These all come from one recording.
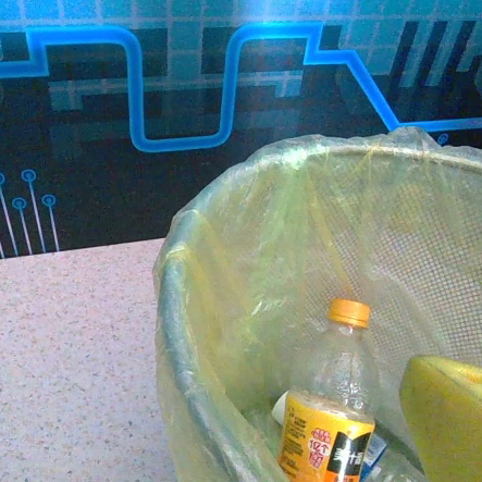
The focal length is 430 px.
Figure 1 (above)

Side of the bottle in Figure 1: right.
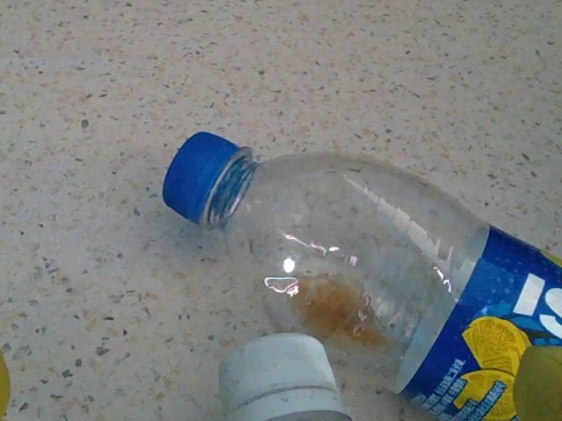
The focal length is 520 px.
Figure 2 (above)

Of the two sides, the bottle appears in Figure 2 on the right.
